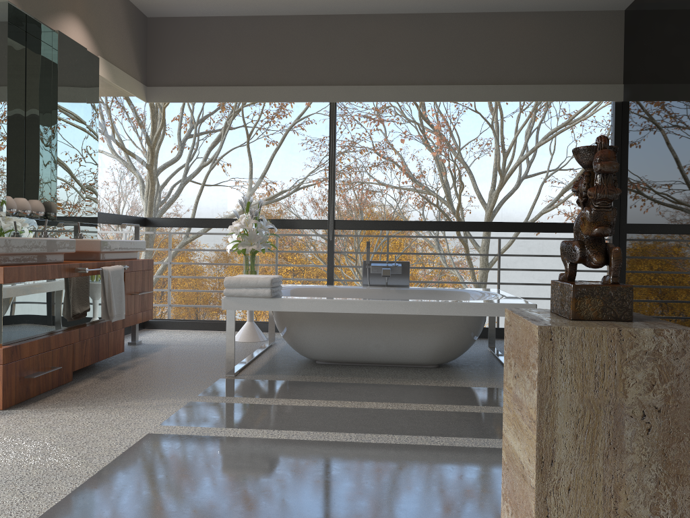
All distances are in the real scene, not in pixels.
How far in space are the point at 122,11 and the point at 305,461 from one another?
447cm

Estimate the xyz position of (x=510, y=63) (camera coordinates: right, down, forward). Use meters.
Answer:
(1.51, -1.74, 5.47)

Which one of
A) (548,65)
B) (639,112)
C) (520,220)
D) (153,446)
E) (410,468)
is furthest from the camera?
(520,220)

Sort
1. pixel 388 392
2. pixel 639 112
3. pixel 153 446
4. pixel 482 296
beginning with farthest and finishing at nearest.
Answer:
1. pixel 639 112
2. pixel 482 296
3. pixel 388 392
4. pixel 153 446

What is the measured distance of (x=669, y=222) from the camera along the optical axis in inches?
175

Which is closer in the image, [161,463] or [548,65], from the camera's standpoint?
[161,463]

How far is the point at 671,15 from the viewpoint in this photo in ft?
14.7

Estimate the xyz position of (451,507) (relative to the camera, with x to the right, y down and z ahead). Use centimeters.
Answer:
(34, 82, 193)

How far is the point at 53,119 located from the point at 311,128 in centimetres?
398

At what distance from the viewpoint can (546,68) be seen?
5443mm

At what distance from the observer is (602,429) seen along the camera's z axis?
1.10 metres

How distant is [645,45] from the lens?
4916mm

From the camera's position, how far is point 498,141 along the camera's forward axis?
18527mm

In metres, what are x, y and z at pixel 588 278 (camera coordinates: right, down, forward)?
(2.96, 0.31, 7.27)

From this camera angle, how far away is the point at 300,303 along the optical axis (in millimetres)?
3744

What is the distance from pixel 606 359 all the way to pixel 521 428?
0.24m

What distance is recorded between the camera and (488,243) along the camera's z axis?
1909 centimetres

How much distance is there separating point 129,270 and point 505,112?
17.0ft

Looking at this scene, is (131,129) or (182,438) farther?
(131,129)

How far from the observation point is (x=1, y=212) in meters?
3.59

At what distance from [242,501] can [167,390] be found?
1.59 meters

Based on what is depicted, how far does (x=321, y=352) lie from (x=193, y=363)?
90 cm

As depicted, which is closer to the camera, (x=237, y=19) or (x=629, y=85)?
(x=629, y=85)
